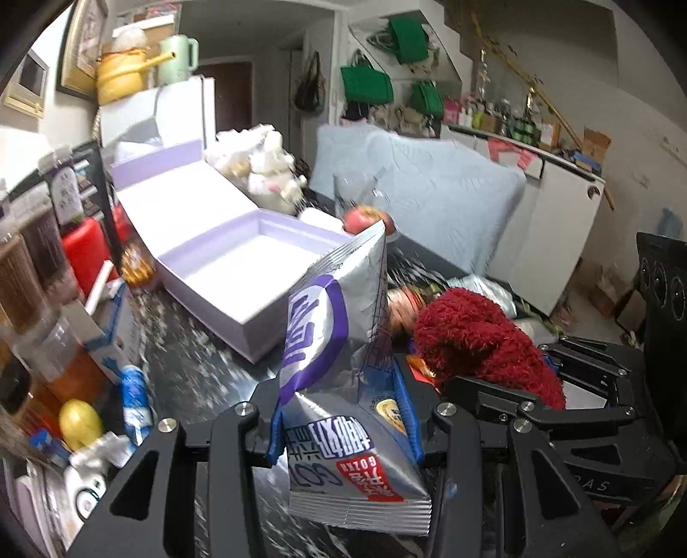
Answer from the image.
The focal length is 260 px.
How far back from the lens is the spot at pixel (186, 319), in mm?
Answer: 309 mm from the camera.
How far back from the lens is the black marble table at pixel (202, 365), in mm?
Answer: 256 mm from the camera.
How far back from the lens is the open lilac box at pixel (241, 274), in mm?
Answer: 388 mm from the camera.
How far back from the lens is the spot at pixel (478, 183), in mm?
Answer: 504 mm from the camera.
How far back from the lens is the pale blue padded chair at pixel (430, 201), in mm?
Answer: 591 mm from the camera.
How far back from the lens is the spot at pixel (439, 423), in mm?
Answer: 72 mm from the camera.
